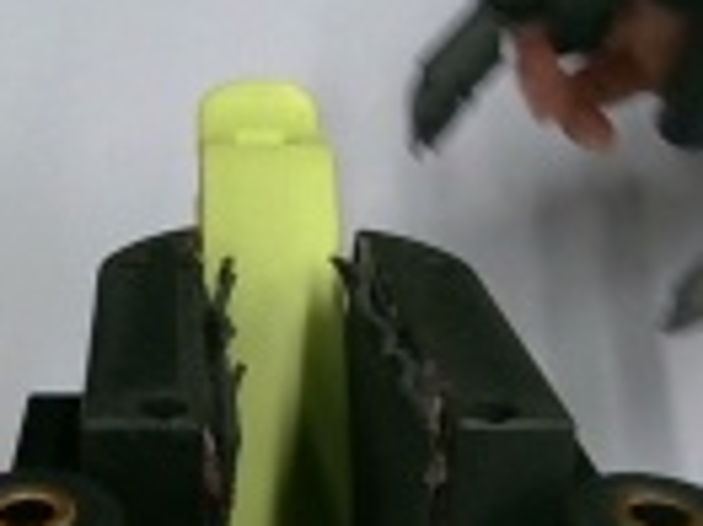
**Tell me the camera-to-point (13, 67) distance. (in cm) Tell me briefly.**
It's roughly 50.2 cm from the lens.

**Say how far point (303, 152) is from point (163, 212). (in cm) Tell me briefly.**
Straight line: 36.5 cm.

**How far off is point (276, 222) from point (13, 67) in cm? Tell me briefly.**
The distance is about 44.1 cm.

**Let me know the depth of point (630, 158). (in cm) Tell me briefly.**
It's 47.0 cm away.

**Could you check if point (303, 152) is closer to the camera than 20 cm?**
Yes.

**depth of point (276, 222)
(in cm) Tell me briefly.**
9.4 cm, roughly.

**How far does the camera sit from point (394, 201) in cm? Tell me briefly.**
Approximately 46.0 cm.

